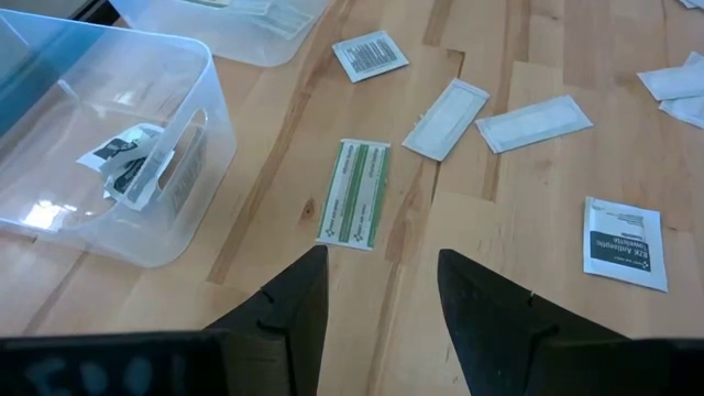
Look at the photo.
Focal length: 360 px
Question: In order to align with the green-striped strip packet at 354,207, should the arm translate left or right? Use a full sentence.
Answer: In the photo, the green-striped strip packet at 354,207 is found to the left of the gripper.

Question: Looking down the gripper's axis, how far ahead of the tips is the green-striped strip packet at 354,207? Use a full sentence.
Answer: For the fingertips to be even with the green-striped strip packet at 354,207, the arm must advance 5.6 in.

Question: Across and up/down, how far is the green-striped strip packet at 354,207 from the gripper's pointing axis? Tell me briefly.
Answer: Go 0.4 in to the left and 1.4 in down.

